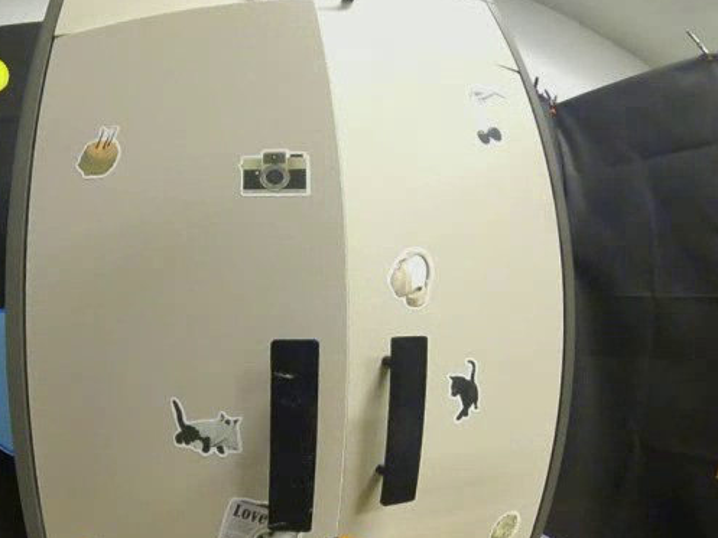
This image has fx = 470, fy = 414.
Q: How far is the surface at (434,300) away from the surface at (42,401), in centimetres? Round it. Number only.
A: 30
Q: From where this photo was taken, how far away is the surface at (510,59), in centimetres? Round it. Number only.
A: 45
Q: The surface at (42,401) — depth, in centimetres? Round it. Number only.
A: 26
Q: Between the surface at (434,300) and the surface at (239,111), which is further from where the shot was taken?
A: surface at (434,300)
